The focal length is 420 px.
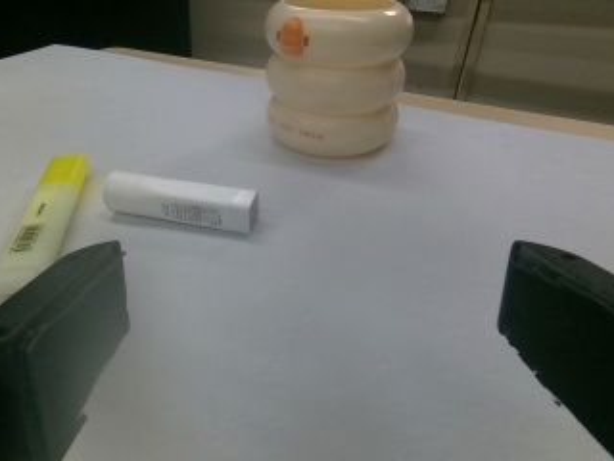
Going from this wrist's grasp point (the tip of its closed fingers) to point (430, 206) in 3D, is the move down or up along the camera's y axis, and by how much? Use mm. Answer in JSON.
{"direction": "up", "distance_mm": 21}

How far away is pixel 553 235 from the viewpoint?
245 mm

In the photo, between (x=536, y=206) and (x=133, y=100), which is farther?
(x=133, y=100)

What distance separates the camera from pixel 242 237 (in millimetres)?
232

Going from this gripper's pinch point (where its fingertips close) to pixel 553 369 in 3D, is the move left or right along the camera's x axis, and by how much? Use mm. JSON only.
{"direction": "right", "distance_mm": 47}

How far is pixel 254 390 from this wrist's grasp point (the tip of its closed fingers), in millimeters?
73

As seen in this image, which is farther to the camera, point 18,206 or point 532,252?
point 18,206

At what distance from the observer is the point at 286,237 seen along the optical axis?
0.766ft

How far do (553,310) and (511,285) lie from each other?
0.036ft

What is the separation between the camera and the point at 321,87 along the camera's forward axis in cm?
27.8

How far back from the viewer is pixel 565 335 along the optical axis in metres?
0.079

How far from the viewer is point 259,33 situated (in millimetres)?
1544

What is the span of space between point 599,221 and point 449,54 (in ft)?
4.294

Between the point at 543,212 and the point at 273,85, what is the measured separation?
0.638 feet

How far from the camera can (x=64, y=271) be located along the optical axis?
7.3 cm

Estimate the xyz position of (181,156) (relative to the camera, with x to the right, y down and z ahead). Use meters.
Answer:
(-0.094, -0.055, 0.305)

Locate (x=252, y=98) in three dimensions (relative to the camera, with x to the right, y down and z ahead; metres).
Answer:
(-0.055, -0.130, 0.407)

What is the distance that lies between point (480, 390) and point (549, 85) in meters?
1.488

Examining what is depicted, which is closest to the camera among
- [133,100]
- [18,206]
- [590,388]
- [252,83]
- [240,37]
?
[590,388]

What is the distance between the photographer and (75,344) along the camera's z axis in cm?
6.8

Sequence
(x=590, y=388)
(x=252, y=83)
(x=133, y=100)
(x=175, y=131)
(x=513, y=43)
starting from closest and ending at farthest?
(x=590, y=388) → (x=175, y=131) → (x=133, y=100) → (x=252, y=83) → (x=513, y=43)

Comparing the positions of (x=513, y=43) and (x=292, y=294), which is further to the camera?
(x=513, y=43)

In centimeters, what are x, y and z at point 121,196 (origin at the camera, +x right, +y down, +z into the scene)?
(-10.7, -1.9, 23.2)

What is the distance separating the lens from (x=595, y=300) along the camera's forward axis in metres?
0.073

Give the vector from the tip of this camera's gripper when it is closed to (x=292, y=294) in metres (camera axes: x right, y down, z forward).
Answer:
(-0.007, 0.024, 0.086)

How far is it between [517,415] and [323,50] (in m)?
0.221

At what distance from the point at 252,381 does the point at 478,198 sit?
0.625 ft
